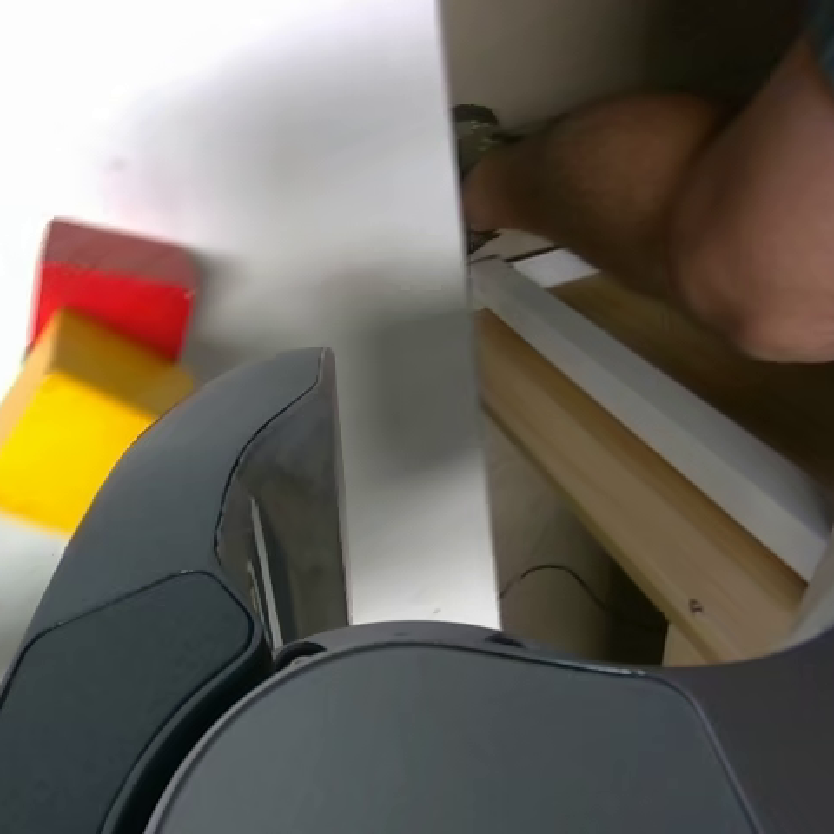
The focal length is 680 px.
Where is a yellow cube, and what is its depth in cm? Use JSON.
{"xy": [86, 391], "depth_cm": 14.6}
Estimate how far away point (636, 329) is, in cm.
91.6
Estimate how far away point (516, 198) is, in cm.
55.2
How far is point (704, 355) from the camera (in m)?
0.831
